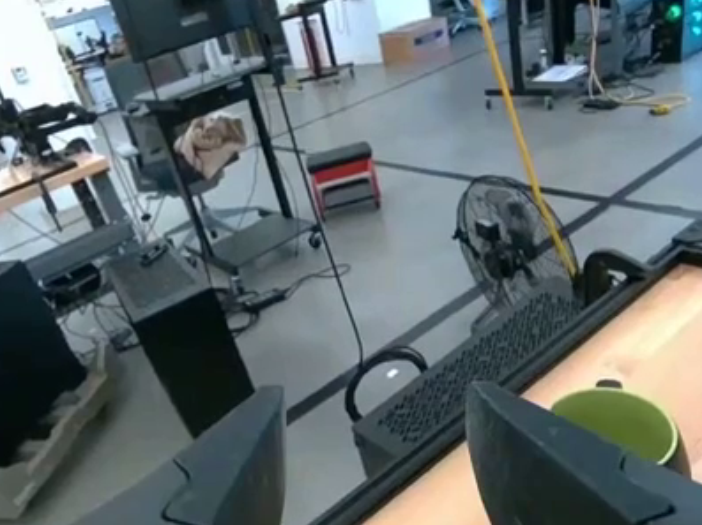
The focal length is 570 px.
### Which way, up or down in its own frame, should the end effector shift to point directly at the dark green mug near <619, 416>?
down

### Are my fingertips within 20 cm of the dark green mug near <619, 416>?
no

